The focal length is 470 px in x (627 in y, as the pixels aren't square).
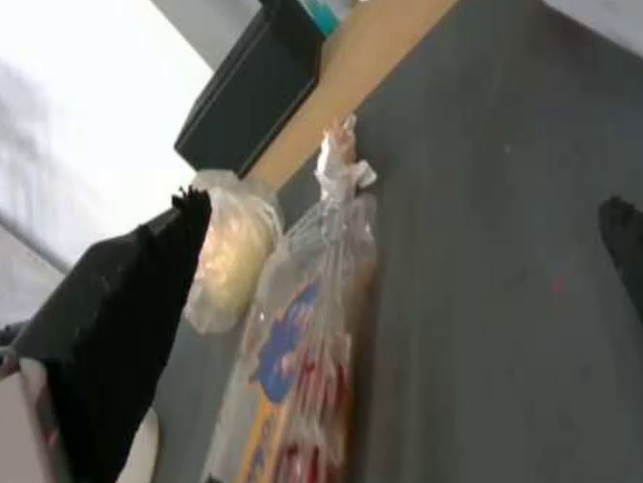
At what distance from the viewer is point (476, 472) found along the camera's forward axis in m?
0.187

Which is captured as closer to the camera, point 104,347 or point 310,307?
point 104,347

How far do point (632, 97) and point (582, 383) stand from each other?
0.346ft

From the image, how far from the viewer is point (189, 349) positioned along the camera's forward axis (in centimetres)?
50.5

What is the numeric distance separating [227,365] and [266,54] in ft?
1.037

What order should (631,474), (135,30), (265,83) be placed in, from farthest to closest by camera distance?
1. (135,30)
2. (265,83)
3. (631,474)

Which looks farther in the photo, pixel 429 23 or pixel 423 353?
pixel 429 23

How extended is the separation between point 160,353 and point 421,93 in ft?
1.027

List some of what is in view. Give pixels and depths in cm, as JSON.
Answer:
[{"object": "bread bag", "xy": [307, 380], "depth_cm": 25.7}]

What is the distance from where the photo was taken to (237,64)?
0.597 metres

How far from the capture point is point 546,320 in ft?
0.629

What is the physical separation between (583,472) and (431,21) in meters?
0.359

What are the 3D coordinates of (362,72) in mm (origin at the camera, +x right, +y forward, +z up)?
(46, 517, 143)

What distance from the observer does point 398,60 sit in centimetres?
45.1

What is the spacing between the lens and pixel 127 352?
0.094 m

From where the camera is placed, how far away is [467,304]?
0.233 meters

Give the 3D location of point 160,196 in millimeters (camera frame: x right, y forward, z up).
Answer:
(-312, 936, 67)

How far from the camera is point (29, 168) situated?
946 millimetres
